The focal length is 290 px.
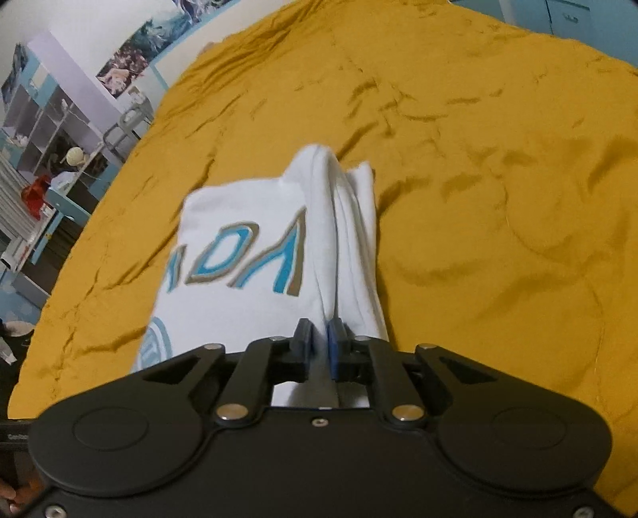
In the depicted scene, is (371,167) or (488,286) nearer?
(488,286)

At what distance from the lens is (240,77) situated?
3.651 ft

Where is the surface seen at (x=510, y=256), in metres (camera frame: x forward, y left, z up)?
(0.138, -0.104, 0.000)

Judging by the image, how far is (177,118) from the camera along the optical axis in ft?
3.828

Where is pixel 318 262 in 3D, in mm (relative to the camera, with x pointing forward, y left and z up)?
(164, 1, -3)

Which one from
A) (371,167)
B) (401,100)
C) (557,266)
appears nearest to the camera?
(557,266)

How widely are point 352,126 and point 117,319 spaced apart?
1.416 feet

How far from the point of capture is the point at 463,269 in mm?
150

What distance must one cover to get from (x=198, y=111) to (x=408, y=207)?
1.196m

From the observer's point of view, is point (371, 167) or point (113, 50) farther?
point (113, 50)

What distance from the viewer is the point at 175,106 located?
122.3cm

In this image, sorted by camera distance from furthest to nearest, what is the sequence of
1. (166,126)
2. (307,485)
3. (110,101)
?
1. (110,101)
2. (166,126)
3. (307,485)

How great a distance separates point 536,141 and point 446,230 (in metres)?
0.117

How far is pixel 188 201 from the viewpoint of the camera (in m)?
0.364

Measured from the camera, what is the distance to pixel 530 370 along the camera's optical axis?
0.099m

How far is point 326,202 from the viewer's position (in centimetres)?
18.4

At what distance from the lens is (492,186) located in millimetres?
178

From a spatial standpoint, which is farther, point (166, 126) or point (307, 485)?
point (166, 126)

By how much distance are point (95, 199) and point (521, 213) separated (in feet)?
7.953

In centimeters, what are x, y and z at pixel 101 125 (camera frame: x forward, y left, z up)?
(151.4, 154.3, 92.9)

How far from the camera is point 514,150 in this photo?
0.596ft

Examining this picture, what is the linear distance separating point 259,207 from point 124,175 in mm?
1108

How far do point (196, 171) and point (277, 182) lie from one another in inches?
14.32
